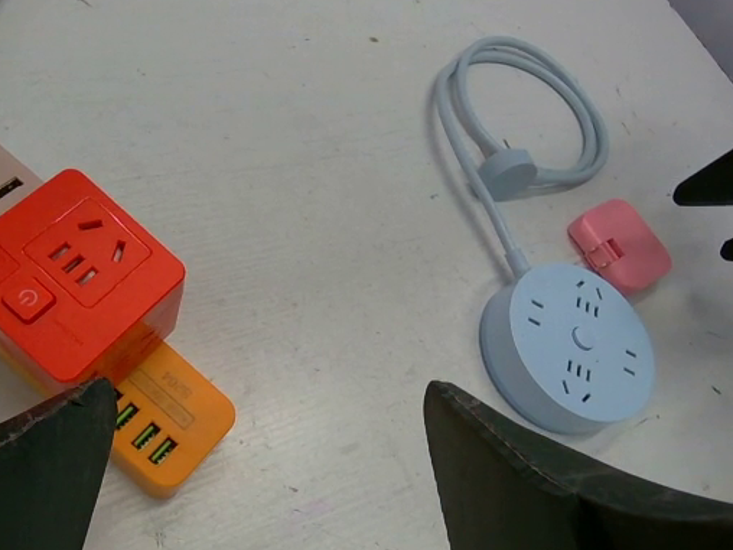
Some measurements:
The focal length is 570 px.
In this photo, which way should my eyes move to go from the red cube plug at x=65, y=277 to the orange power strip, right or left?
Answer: Right
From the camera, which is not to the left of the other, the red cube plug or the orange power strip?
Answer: The orange power strip
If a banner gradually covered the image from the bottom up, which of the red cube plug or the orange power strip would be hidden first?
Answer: The orange power strip
